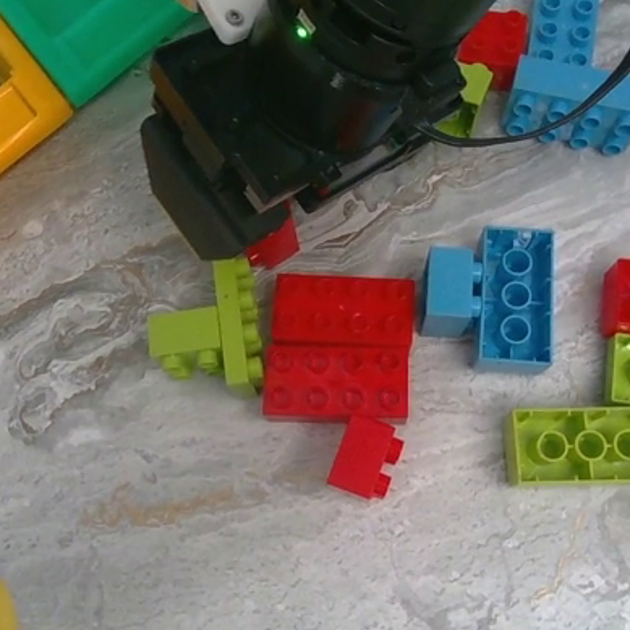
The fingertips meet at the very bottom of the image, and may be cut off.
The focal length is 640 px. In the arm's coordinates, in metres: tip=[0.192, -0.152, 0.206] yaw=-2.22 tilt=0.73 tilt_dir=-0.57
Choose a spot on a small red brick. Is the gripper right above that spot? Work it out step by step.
Small red brick: at (365, 455)
Where the gripper would land: (358, 578)
Error right in the image: about 0.005 m
Error up in the image: about 0.049 m
Image right, in the arm's axes = (cos(yaw), sin(yaw)) = (cos(-2.22), sin(-2.22)) = (-0.605, -0.797)
Image up, in the arm's axes = (-sin(yaw), cos(yaw)) = (0.797, -0.605)
Move = error right * image right + error up * image up = 0.005 * (-0.605, -0.797) + 0.049 * (0.797, -0.605) = (0.036, -0.034) m
New position = tip + move = (0.192, -0.152) + (0.036, -0.034) = (0.228, -0.186) m
Distance to move = sqrt(0.036^2 + (-0.034)^2) = 0.050 m
Lined up (within 0.02 m)? 0.050 >= 0.02, so no
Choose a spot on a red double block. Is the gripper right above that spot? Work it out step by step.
Red double block: at (337, 345)
Where the gripper would land: (358, 578)
Error right in the image: about -0.008 m
Error up in the image: about 0.100 m
Image right, in the arm's axes = (cos(yaw), sin(yaw)) = (cos(-2.22), sin(-2.22)) = (-0.605, -0.797)
Image up, in the arm's axes = (-sin(yaw), cos(yaw)) = (0.797, -0.605)
Move = error right * image right + error up * image up = -0.008 * (-0.605, -0.797) + 0.100 * (0.797, -0.605) = (0.085, -0.054) m
New position = tip + move = (0.192, -0.152) + (0.085, -0.054) = (0.277, -0.206) m
Distance to move = sqrt(0.085^2 + (-0.054)^2) = 0.101 m
Lined up (within 0.02 m)? 0.101 >= 0.02, so no
